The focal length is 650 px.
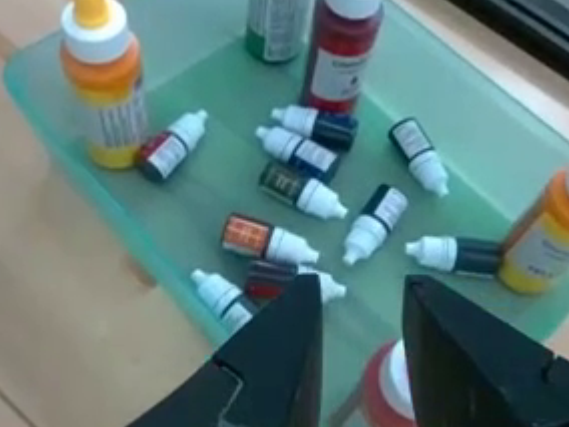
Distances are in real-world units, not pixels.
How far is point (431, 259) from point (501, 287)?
4.4 centimetres

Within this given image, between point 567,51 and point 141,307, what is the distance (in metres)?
0.309

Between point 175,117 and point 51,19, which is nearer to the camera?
point 175,117

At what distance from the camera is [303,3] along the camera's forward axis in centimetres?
36.4

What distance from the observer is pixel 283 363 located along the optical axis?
75 millimetres

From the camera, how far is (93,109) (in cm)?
31.1

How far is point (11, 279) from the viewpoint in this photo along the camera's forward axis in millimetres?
322

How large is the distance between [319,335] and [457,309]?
0.067 ft

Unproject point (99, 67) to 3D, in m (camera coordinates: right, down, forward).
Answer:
(-0.081, -0.064, 0.288)

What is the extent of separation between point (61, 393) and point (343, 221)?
0.164 m

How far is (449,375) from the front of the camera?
0.087 meters

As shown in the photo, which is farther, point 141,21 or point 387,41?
point 387,41

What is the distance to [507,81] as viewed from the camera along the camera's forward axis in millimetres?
419

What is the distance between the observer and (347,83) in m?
0.354

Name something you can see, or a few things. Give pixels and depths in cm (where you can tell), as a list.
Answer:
- teal tray (67, 125)
- standing red bottle (375, 413): 23.6 cm

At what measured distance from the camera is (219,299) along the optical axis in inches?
12.35

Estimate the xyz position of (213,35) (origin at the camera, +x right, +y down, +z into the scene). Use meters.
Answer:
(-0.043, -0.108, 0.394)

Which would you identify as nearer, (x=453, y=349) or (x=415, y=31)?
(x=453, y=349)
